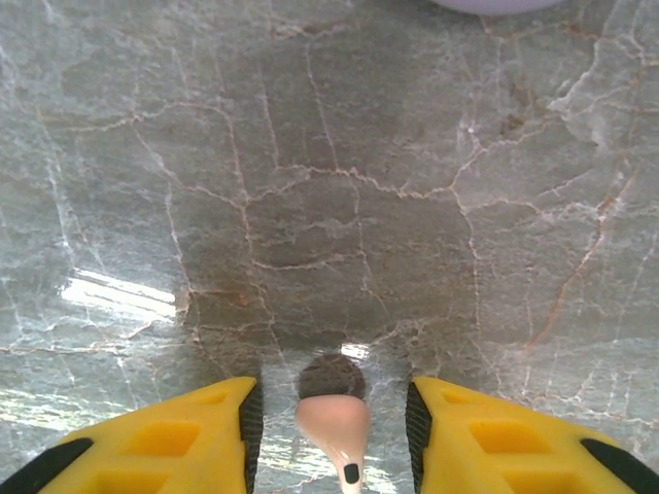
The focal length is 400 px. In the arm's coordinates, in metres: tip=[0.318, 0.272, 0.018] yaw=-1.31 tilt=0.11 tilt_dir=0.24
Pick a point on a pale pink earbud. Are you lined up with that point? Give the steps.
Pale pink earbud: pixel (335, 421)
Where the gripper would land: (335, 395)
Gap right in the picture ≈ -0.001 m
Gap up in the picture ≈ -0.002 m
Picture right, in the arm's axes = (cos(yaw), sin(yaw)) = (cos(-1.31), sin(-1.31)) = (0.258, -0.966)
Picture up, in the arm's axes = (-sin(yaw), cos(yaw)) = (0.966, 0.258)
Move = gap right × picture right + gap up × picture up = -0.001 × (0.258, -0.966) + (-0.002) × (0.966, 0.258) = (-0.002, 0.000) m
New position = tip + move = (0.318, 0.272) + (-0.002, 0.000) = (0.316, 0.272) m
Length of the move = √((-0.002)² + 0.000²) = 0.002 m
Lined up (within 0.02 m)? 0.002 < 0.02, so yes
